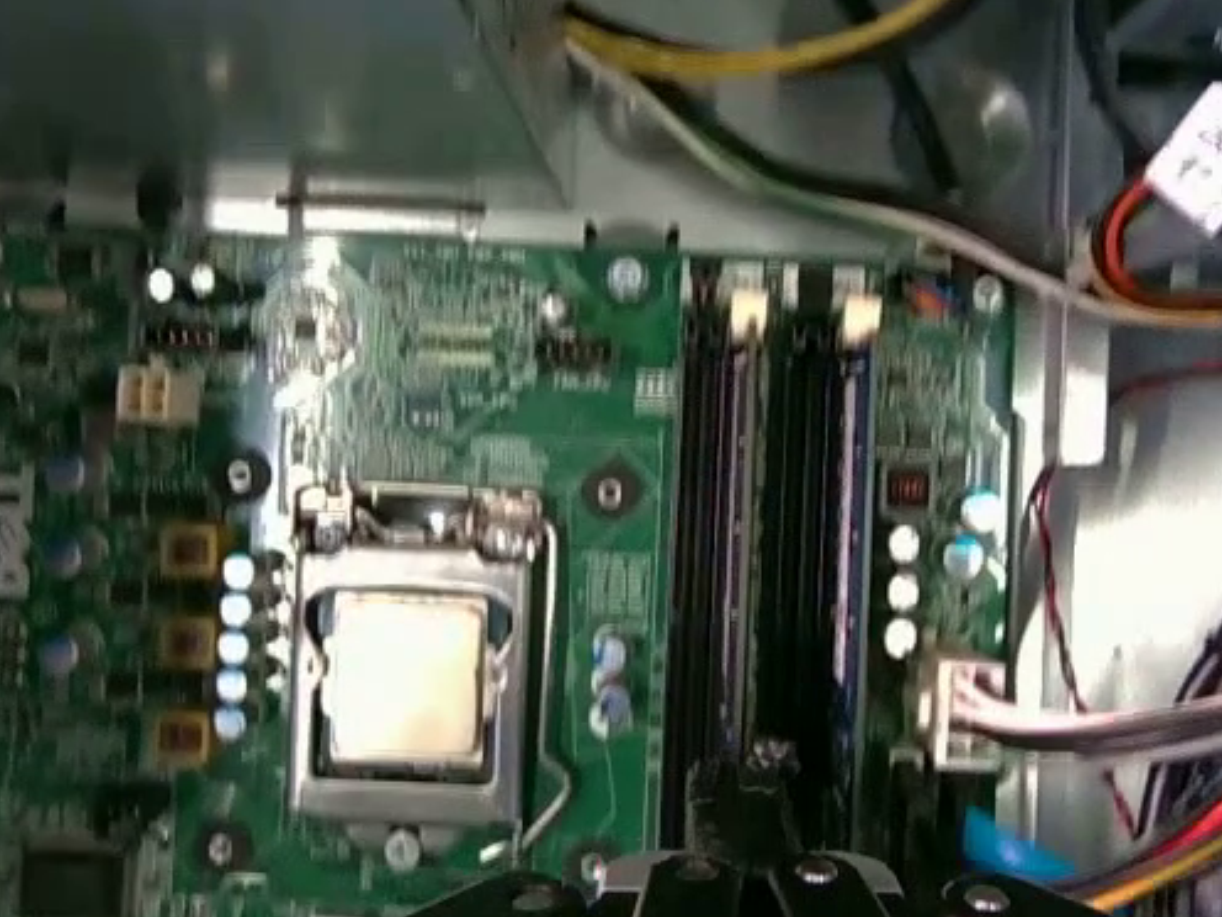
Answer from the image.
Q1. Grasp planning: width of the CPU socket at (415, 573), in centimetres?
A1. 4.6cm

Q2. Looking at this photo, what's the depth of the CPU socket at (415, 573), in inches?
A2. 7.5in

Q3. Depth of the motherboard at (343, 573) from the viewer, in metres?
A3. 0.191m

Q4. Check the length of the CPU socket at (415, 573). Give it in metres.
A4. 0.066m

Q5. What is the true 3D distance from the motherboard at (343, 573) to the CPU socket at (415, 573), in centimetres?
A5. 1.4cm

